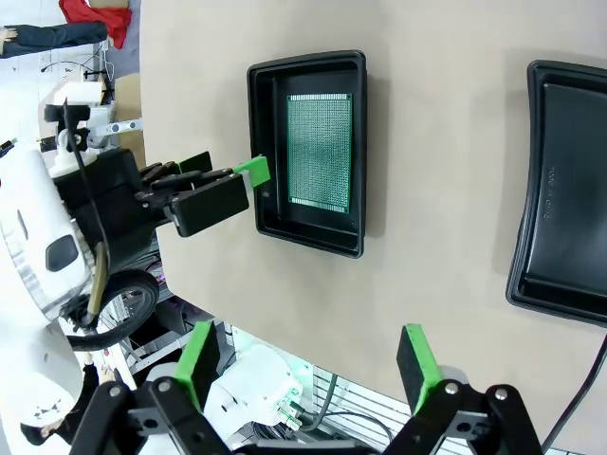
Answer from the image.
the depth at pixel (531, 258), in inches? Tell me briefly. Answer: Relative to the camera, pixel (531, 258) sits at a depth of 10 inches.
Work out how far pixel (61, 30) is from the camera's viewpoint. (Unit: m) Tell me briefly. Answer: The range from the camera to pixel (61, 30) is 1.72 metres.
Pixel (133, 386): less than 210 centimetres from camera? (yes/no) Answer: Yes
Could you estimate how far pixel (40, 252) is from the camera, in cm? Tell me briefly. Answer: Pixel (40, 252) sits 16 centimetres from the camera.
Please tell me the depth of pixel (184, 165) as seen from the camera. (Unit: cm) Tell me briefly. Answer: Pixel (184, 165) lies at roughly 33 centimetres from the camera.
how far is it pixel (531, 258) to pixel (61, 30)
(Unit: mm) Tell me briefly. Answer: The distance separating pixel (531, 258) and pixel (61, 30) is roughly 2947 millimetres.
